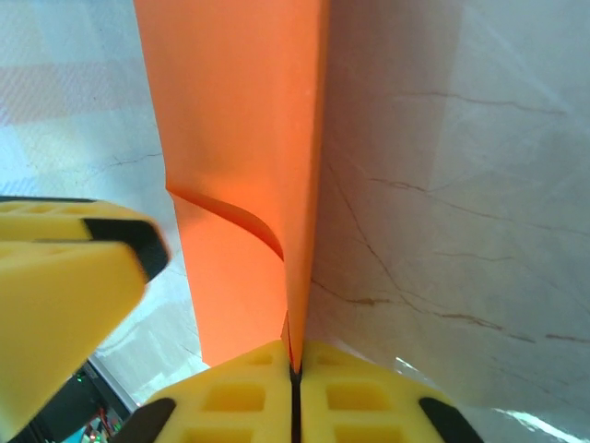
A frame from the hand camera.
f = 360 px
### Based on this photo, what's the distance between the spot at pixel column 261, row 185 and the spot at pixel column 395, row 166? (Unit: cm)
4.0 centimetres.

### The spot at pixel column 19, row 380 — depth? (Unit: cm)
7.0 centimetres.

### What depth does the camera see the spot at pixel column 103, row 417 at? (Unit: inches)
17.5 inches.

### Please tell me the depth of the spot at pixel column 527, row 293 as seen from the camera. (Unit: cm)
6.1 centimetres.

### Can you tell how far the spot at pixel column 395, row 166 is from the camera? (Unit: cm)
6.9 centimetres.

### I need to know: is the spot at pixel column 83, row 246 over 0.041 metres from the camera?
Yes.

